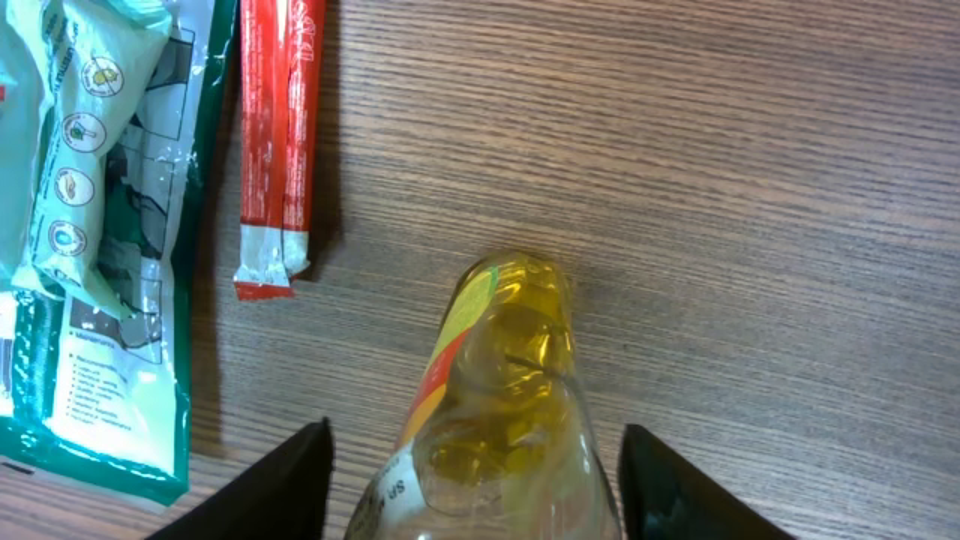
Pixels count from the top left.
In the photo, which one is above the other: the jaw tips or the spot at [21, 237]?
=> The spot at [21, 237].
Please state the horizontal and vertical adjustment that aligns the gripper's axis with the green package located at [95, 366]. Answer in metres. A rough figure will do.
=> Left 0.17 metres and down 0.06 metres.
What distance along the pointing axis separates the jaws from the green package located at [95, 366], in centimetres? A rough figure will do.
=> 11 centimetres.
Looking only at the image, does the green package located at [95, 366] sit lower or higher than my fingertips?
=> Higher.
